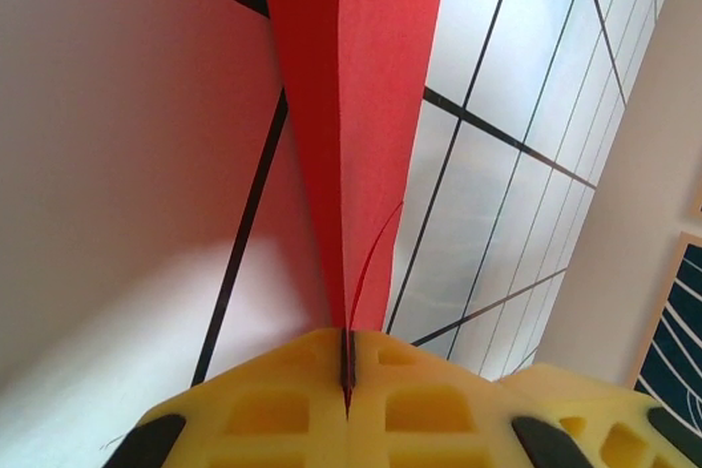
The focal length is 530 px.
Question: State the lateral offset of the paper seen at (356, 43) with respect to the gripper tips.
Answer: Right by 0.2 centimeters.

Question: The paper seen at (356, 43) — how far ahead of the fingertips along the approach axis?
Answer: 4.2 centimeters.

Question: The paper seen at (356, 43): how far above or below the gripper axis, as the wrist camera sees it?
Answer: Up by 4.6 centimeters.

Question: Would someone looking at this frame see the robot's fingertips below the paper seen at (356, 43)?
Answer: Yes.

